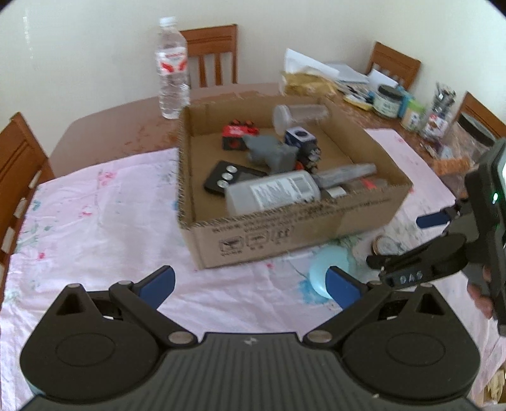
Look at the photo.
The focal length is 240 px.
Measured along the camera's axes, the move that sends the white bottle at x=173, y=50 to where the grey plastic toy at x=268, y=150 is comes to 16.5 centimeters to the right, 22.3 centimeters down and 5.8 centimeters back.
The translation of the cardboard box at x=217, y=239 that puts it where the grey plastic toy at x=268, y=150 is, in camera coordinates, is 5.0 centimeters to the right, 9.9 centimeters up and 9.1 centimeters forward.
